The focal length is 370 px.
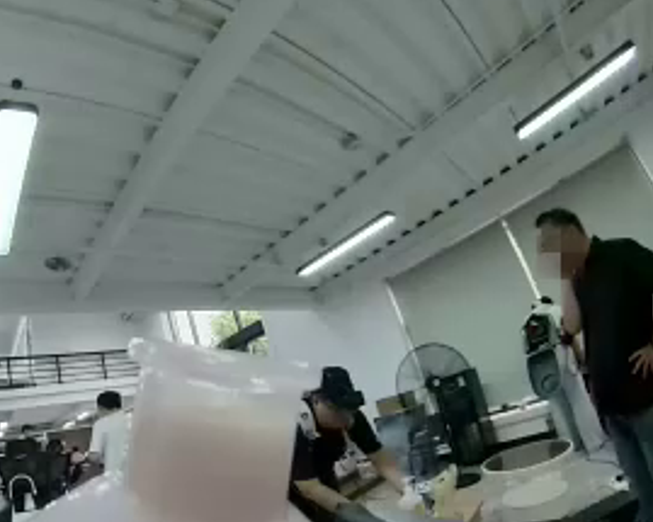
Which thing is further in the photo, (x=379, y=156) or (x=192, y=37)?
(x=379, y=156)

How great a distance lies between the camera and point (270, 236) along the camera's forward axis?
369.0 cm

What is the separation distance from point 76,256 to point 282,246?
203.6cm

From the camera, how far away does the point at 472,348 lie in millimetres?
4529

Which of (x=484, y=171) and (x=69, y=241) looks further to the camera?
(x=484, y=171)

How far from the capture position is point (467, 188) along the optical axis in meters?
4.384

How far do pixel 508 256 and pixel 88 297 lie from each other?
15.004 ft

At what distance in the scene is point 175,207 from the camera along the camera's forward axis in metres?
2.671

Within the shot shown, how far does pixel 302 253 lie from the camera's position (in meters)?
3.964

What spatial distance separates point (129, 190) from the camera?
2.151m

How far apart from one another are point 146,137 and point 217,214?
1.078m

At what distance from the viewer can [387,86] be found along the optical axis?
2506 millimetres

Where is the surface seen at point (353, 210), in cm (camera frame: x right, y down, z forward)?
(23.9, -44.7, 343.6)

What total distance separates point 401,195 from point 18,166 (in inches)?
134.13

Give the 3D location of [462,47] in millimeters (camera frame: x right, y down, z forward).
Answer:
(952, -1368, 2424)

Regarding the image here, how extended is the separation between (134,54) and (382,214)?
94.88 inches

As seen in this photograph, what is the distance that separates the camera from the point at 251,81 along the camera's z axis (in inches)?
79.10

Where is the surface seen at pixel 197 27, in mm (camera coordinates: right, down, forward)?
(-509, -1128, 1579)

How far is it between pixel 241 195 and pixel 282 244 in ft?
3.349

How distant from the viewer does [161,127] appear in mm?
1931

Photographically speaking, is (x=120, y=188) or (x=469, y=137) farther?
(x=469, y=137)

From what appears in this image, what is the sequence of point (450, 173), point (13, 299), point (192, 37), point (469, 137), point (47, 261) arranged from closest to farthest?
point (192, 37), point (47, 261), point (13, 299), point (469, 137), point (450, 173)

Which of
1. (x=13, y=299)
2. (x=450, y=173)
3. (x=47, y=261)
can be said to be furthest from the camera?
(x=450, y=173)
